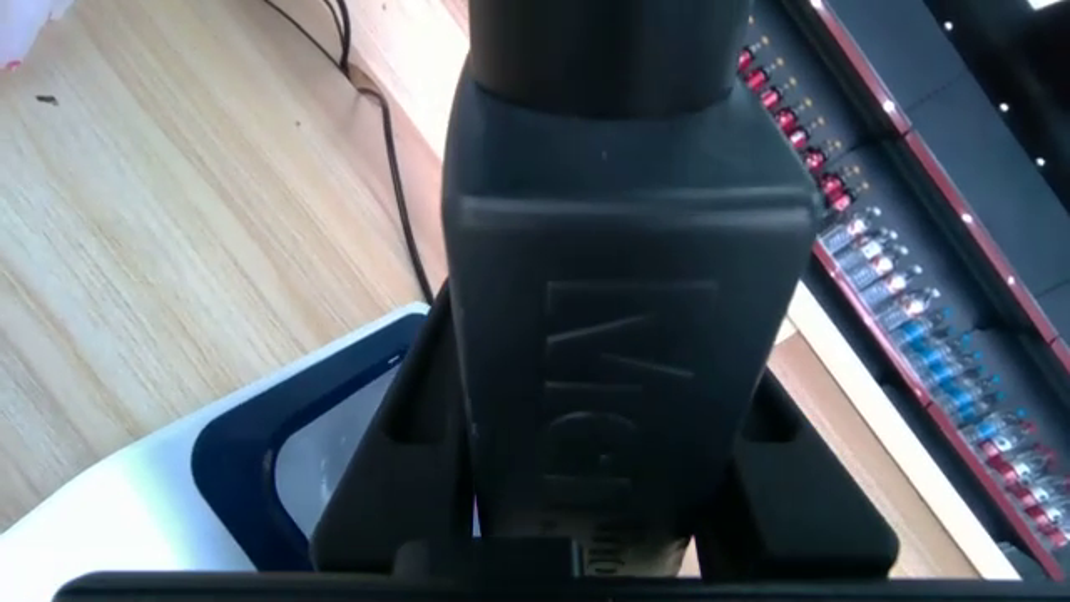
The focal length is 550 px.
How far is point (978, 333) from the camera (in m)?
1.773
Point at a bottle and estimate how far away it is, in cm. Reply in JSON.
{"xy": [912, 303], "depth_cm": 164.1}
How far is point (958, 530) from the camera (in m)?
0.355
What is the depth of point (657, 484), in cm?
7.5
